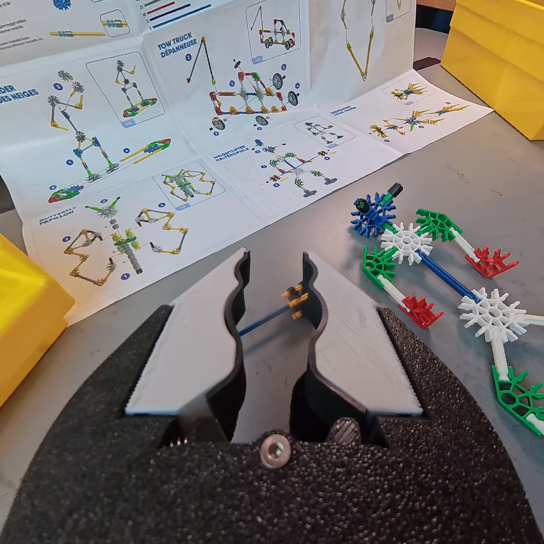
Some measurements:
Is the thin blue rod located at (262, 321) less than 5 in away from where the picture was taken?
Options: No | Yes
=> No
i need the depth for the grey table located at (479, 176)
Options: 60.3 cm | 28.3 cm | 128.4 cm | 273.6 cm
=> 28.3 cm
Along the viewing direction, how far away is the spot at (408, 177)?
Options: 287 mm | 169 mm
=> 287 mm
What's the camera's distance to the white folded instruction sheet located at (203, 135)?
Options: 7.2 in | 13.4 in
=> 13.4 in
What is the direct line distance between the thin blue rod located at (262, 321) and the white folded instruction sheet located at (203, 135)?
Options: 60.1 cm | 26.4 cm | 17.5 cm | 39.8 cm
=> 26.4 cm
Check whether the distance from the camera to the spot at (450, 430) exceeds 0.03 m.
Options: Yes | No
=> Yes
